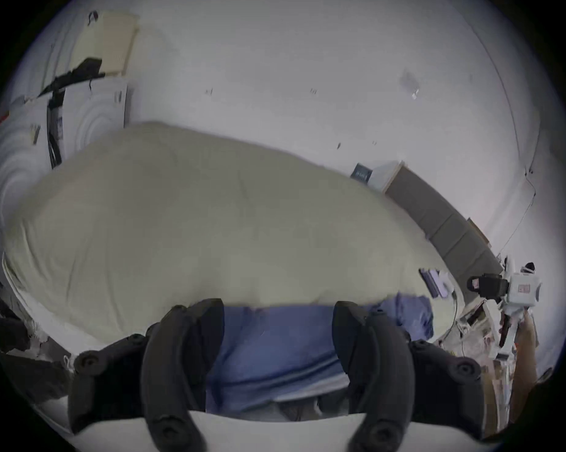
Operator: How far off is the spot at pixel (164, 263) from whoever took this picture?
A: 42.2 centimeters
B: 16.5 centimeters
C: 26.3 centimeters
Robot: C
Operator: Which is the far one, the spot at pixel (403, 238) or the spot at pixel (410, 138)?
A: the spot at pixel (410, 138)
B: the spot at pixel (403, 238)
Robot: A
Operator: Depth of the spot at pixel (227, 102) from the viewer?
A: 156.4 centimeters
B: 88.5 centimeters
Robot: B
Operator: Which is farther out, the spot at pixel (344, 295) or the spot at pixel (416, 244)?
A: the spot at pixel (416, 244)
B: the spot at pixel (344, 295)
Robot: A
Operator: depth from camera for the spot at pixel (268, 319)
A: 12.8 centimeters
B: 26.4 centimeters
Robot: B
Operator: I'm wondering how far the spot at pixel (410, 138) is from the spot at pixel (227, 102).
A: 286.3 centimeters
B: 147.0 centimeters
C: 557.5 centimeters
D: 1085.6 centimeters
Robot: B
